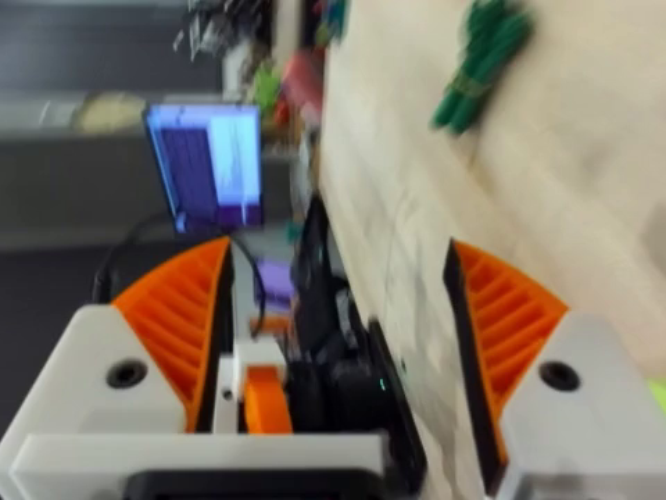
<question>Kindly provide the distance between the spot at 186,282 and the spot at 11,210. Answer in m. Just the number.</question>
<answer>2.656</answer>
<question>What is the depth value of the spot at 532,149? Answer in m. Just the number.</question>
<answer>0.291</answer>
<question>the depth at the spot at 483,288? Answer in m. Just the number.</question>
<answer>0.150</answer>
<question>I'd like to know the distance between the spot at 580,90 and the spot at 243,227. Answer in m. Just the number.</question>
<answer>1.478</answer>
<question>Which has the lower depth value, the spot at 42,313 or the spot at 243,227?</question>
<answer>spot at 243,227</answer>
